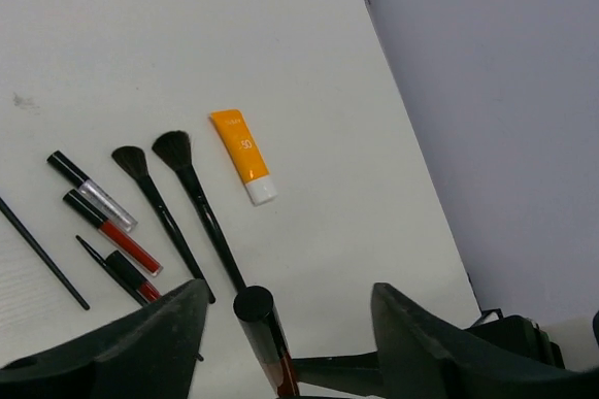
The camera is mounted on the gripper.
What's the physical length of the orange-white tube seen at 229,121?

Approximately 11.6 centimeters.

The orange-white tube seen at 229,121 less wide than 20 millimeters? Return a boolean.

false

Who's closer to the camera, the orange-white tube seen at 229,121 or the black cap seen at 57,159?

Going with the black cap.

